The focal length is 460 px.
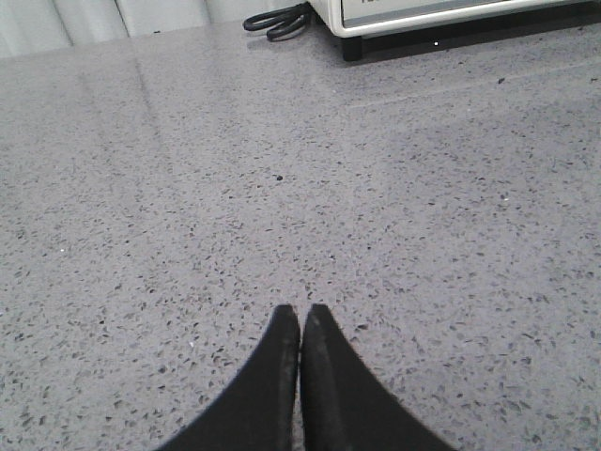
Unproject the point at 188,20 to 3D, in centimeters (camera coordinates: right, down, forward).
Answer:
(-14.3, -23.7, 59.1)

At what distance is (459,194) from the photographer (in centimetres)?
22.6

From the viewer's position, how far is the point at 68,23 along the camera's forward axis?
567 mm

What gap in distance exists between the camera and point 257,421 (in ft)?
0.218

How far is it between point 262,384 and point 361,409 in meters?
0.017

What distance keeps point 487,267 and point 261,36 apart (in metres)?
0.411

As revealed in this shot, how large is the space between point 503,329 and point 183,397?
110mm

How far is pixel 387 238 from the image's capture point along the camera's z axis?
20.6 cm

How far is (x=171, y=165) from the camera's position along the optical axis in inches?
11.46

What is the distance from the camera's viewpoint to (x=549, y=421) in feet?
0.435

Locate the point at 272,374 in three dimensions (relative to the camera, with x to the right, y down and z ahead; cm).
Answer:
(-0.5, 2.9, 8.0)

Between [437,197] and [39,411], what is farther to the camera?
[437,197]

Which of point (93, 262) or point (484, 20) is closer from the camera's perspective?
point (93, 262)

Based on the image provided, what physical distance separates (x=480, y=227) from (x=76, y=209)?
8.41 inches

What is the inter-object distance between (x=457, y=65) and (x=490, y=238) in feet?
0.692

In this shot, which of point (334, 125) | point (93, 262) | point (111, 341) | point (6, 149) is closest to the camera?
point (111, 341)

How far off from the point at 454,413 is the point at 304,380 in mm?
69

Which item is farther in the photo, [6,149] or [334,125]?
[6,149]

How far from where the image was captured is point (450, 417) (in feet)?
0.450

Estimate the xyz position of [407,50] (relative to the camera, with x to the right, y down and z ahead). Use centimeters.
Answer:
(9.3, -13.7, 40.7)

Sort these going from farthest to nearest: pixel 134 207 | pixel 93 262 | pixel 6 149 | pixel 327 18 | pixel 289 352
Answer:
pixel 327 18 → pixel 6 149 → pixel 134 207 → pixel 93 262 → pixel 289 352

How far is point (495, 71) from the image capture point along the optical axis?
1.122ft

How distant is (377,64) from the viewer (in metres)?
0.389
